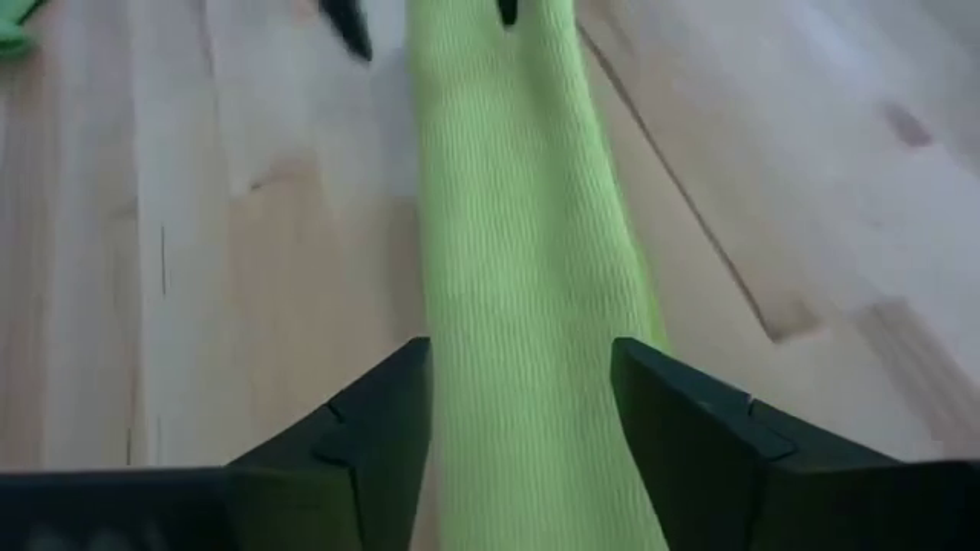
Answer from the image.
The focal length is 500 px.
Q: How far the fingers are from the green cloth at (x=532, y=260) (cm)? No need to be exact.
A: The Euclidean distance from the gripper fingertips to the green cloth at (x=532, y=260) is 6 cm.
